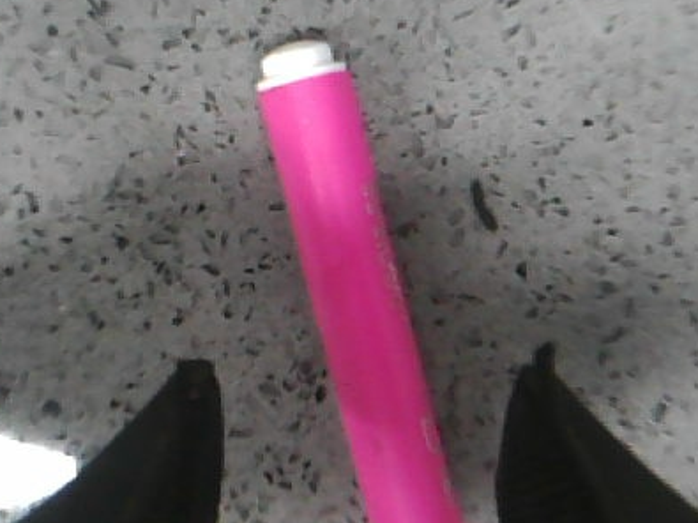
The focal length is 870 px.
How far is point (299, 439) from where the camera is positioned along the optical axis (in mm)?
151

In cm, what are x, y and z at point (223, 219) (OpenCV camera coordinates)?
(-2.1, -0.7, 14.4)

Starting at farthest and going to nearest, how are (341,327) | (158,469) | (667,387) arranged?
(667,387) > (341,327) > (158,469)

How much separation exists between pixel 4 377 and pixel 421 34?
0.087 meters

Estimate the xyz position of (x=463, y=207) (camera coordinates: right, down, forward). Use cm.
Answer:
(2.0, -0.9, 15.0)

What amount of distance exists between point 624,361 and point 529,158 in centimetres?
4.1

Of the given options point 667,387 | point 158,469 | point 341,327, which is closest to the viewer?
point 158,469

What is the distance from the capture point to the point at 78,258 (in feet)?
0.463

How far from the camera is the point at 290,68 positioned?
0.133 meters

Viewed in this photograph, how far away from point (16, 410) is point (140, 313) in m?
0.024

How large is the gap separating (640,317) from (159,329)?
0.276 feet

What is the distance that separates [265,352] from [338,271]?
22 mm

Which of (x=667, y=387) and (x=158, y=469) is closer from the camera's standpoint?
(x=158, y=469)

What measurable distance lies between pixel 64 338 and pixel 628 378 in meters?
0.097

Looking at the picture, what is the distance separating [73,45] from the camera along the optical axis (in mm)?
137

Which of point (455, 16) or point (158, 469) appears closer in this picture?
point (158, 469)

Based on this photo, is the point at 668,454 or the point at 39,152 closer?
the point at 39,152

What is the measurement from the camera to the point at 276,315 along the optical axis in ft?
0.486

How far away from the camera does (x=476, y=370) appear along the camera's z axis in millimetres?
154

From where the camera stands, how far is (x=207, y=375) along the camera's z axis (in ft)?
0.360

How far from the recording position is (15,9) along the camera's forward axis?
0.444 ft

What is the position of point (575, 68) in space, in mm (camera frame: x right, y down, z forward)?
(40, -34, 150)

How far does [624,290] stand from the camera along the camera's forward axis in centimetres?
15.6
